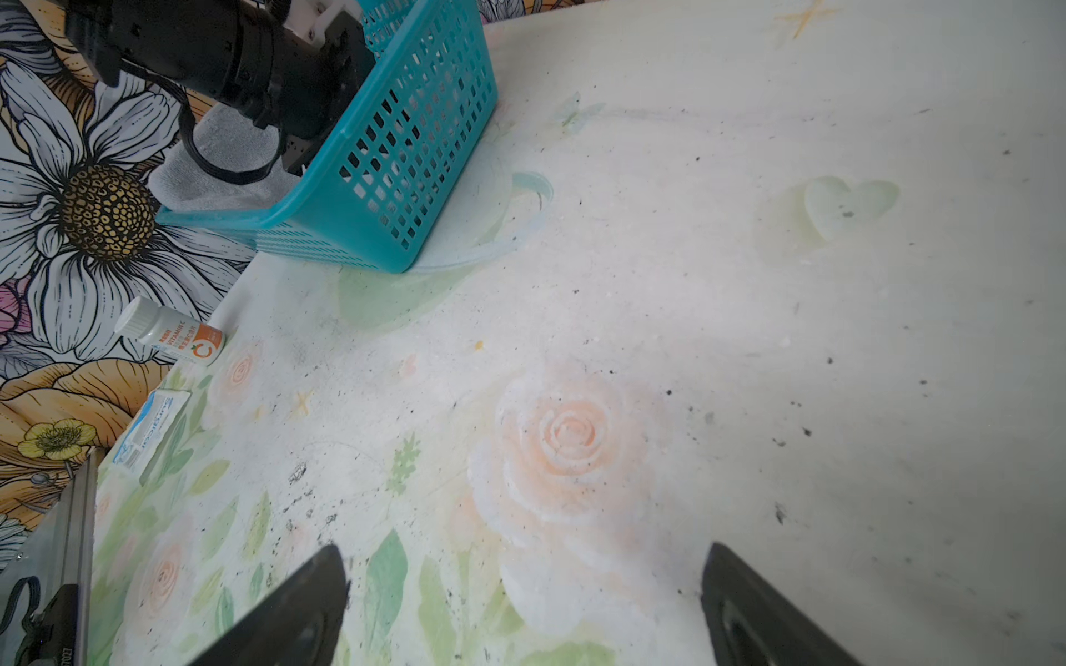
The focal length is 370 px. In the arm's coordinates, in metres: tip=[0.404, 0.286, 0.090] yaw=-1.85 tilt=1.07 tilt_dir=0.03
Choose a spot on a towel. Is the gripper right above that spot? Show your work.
Towel: at (172, 178)
Where the gripper would land: (610, 570)
Error right in the picture ≈ -0.331 m
Error up in the picture ≈ 0.295 m
Picture right, in the arm's axes = (cos(yaw), sin(yaw)) = (cos(-1.85), sin(-1.85)) = (-0.276, -0.961)
Picture up, in the arm's axes = (-sin(yaw), cos(yaw)) = (0.961, -0.276)
Move = error right · picture right + error up · picture up = -0.331 · (-0.276, -0.961) + 0.295 · (0.961, -0.276) = (0.375, 0.237) m
New position = tip + move = (0.404, 0.286) + (0.375, 0.237) = (0.779, 0.523) m
Length of the move = √(0.375² + 0.237²) = 0.444 m
Lined up (within 0.02 m)? 0.444 ≥ 0.02, so no
